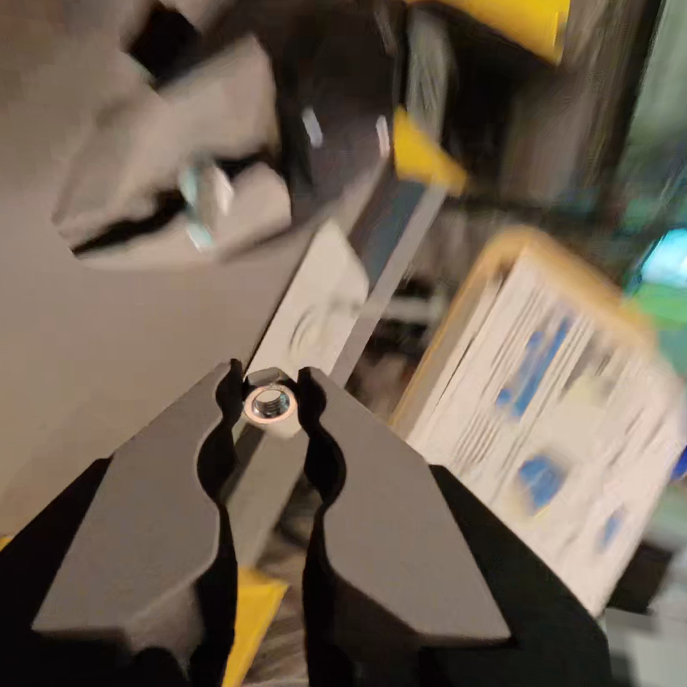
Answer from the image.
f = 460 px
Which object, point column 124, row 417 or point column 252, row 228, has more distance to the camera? point column 124, row 417
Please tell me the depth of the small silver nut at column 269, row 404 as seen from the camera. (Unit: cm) 13.9 cm
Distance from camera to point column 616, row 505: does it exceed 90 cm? no
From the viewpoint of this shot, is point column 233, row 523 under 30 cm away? no
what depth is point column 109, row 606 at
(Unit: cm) 5.6 cm
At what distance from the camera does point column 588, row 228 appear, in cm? 528.1 cm
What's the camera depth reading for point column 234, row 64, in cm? 16.8 cm
